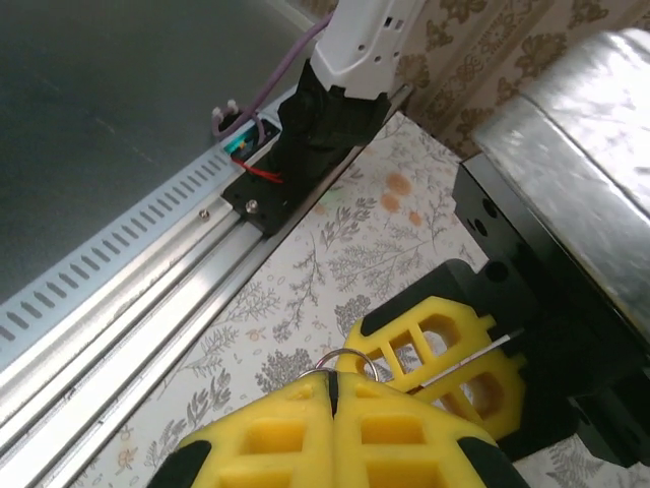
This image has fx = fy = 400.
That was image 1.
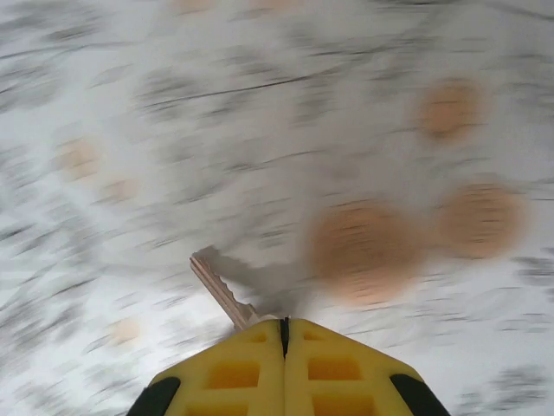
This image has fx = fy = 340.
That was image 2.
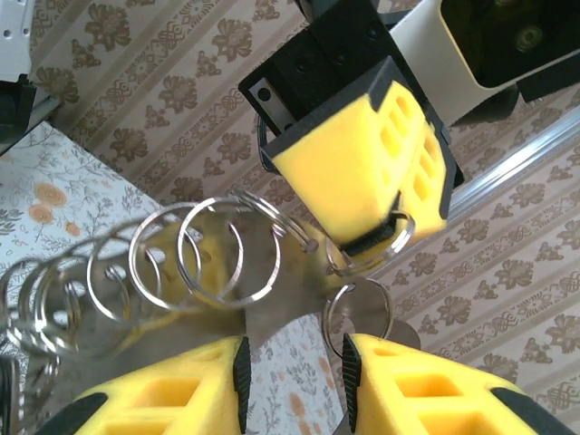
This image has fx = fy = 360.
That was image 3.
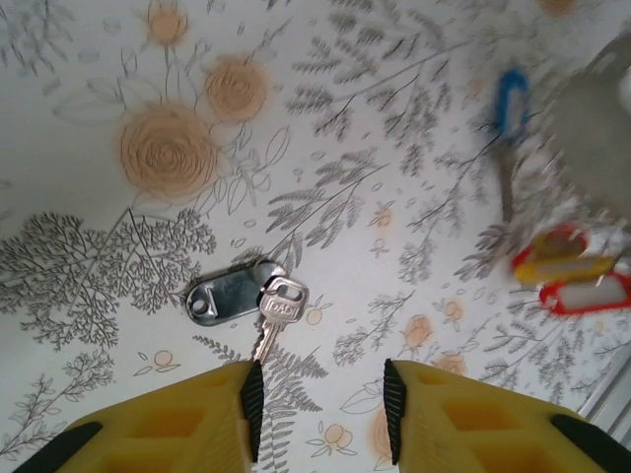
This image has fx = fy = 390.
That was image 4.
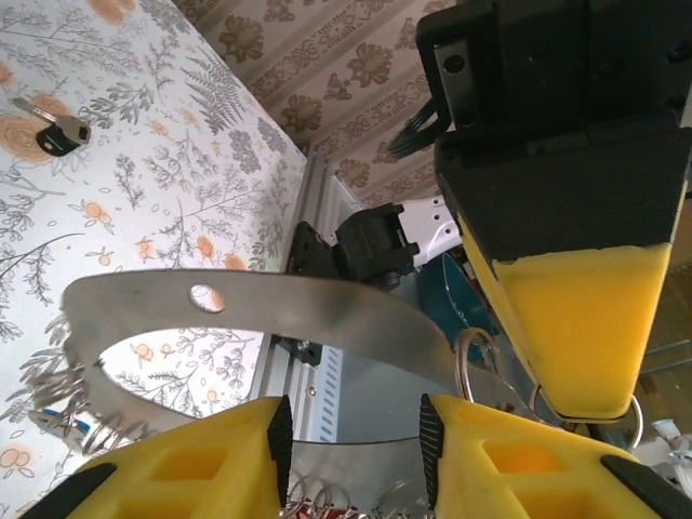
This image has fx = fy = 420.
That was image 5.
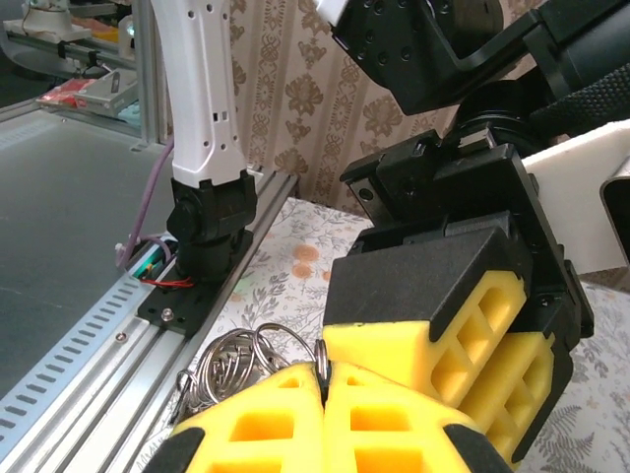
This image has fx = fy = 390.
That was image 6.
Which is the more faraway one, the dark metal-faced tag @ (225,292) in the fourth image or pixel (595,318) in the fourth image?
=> pixel (595,318) in the fourth image
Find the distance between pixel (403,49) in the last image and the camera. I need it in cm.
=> approximately 18.1 centimetres
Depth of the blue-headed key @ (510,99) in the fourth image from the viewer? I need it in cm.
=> approximately 23.6 centimetres
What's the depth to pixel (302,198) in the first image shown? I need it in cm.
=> approximately 45.5 centimetres
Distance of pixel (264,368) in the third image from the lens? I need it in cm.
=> approximately 59.1 centimetres
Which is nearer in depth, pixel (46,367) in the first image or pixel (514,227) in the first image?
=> pixel (514,227) in the first image
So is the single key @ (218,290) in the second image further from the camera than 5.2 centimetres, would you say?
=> yes
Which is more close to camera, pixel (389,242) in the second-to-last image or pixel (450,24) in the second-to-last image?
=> pixel (450,24) in the second-to-last image
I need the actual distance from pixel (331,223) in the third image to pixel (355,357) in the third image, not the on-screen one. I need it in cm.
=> approximately 3.3 centimetres
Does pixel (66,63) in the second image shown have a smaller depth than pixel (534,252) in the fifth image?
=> no
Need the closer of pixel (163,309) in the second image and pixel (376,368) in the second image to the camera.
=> pixel (376,368) in the second image
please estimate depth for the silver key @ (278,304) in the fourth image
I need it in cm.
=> approximately 18.7 centimetres
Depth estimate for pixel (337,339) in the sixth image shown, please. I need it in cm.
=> approximately 10.9 centimetres
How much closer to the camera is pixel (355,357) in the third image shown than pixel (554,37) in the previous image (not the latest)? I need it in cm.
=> 2.3 centimetres
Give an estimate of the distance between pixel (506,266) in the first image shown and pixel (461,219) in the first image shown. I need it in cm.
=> approximately 3.4 centimetres
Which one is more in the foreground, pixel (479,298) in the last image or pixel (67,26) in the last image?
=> pixel (479,298) in the last image
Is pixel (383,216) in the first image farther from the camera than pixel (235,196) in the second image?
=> yes
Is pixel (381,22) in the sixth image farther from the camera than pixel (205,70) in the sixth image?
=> no
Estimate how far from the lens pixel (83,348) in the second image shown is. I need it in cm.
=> approximately 13.2 centimetres
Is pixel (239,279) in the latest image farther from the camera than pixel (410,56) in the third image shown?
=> yes
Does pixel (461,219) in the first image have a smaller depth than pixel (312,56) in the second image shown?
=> no
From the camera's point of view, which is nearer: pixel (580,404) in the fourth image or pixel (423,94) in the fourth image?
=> pixel (423,94) in the fourth image
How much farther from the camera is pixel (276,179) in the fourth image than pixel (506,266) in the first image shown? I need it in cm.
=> 7.3 centimetres
